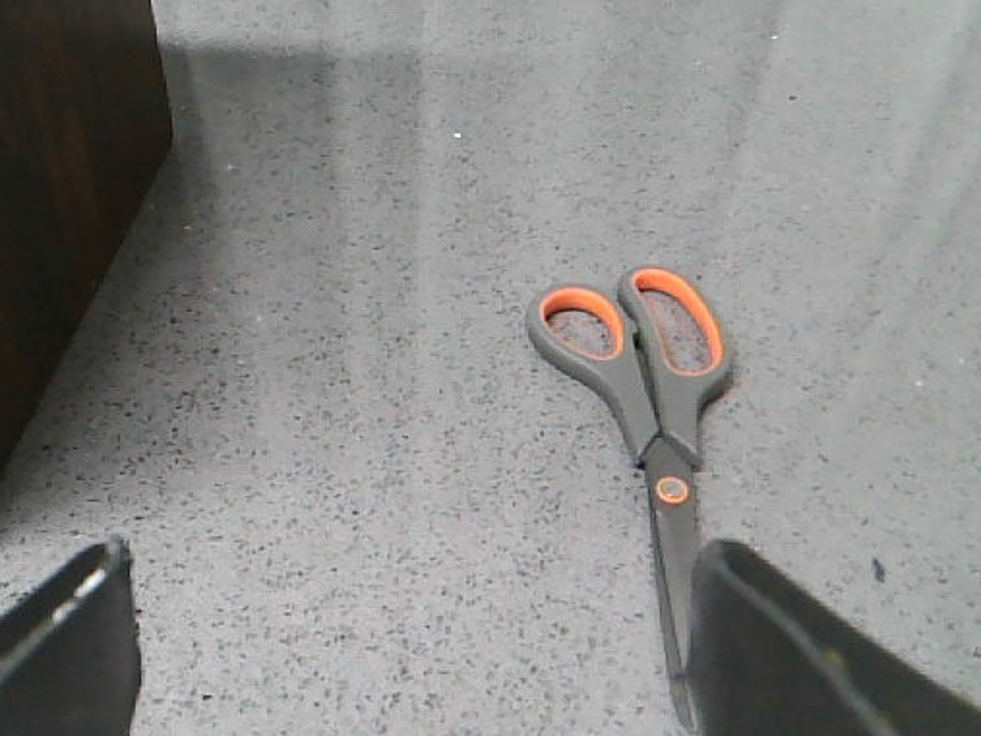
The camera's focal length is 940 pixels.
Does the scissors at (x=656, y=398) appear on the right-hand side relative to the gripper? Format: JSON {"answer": true}
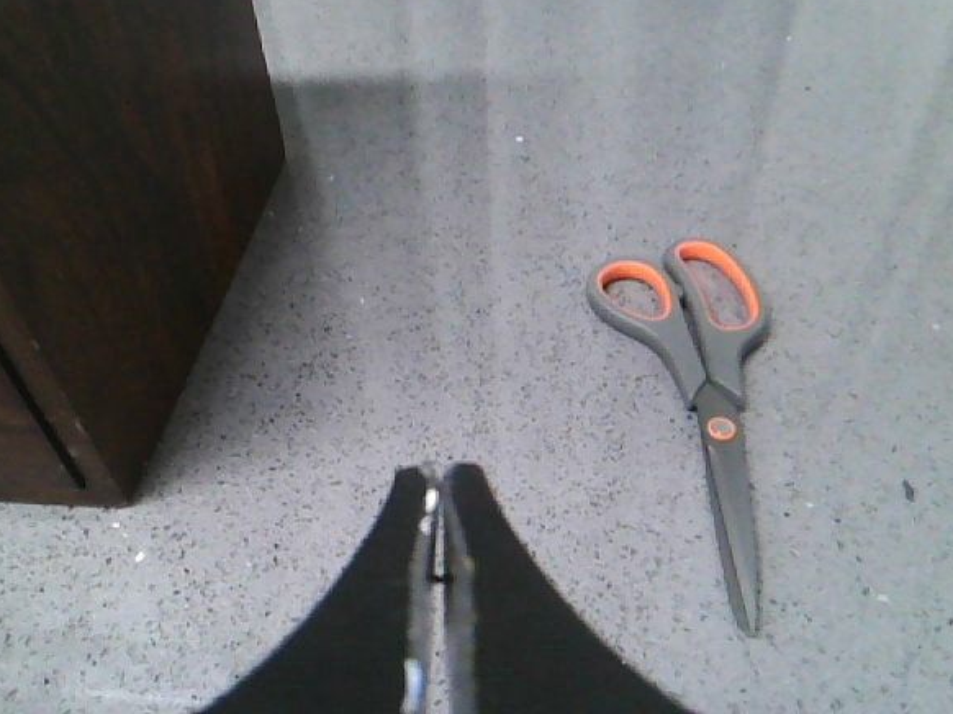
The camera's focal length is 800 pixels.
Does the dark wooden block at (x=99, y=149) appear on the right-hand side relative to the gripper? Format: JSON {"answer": false}
